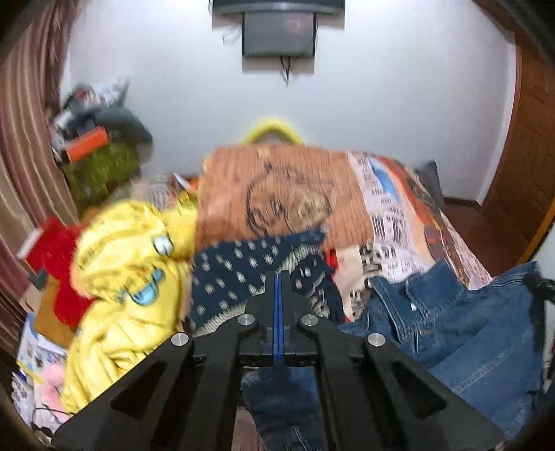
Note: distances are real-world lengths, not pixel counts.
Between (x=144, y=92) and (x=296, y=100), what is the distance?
98.5 centimetres

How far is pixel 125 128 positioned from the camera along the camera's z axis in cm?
96.7

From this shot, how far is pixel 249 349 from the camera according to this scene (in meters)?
0.067

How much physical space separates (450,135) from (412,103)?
44.5 cm

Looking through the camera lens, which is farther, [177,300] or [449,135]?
[449,135]

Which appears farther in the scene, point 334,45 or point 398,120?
point 398,120

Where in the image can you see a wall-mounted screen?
[279, 31]

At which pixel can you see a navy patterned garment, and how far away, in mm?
[242, 273], 273 mm

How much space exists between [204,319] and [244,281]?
7.4 centimetres

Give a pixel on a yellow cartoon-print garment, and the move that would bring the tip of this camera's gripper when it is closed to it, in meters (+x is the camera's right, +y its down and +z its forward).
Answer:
(131, 277), offset (-0.242, 0.055, 0.155)

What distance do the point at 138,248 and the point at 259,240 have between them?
0.732 feet

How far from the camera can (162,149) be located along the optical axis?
125.8 cm

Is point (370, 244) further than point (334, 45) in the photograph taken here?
No

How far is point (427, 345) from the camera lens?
212 mm

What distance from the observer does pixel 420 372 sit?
0.140 ft

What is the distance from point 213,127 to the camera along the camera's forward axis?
3.902ft

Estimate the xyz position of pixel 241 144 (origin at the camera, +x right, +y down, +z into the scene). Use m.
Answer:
(-0.228, -0.502, 1.264)

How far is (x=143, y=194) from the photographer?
715 millimetres

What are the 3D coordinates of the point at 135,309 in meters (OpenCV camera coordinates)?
(-0.218, 0.132, 0.253)

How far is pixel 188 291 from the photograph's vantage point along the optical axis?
1.154 ft
